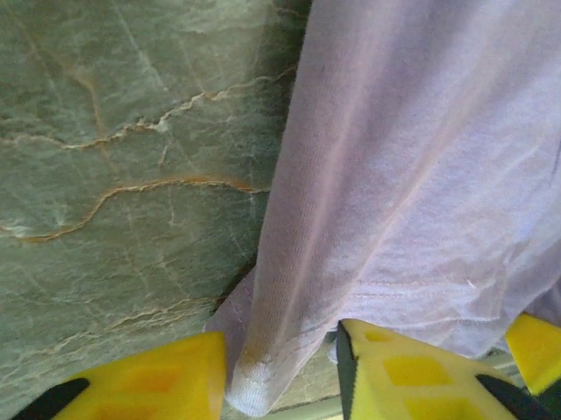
how far apart the spot at (x=259, y=94) and the spot at (x=253, y=51)
(in cm) Reply in plain English. -> Going straight from the spot at (x=259, y=94) to the spot at (x=253, y=51) covers 1.0 cm.
The spot at (x=214, y=30) — depth in cm? Reply in plain English. -> Along the camera's viewing axis, the spot at (x=214, y=30) is 7.4 cm out.
Is the separation between the spot at (x=67, y=16) and the camera under 4.5 cm? -> No.
What's the z-distance of the spot at (x=259, y=94) from the camera in cm? Reply in plain English. -> The depth of the spot at (x=259, y=94) is 8.5 cm.
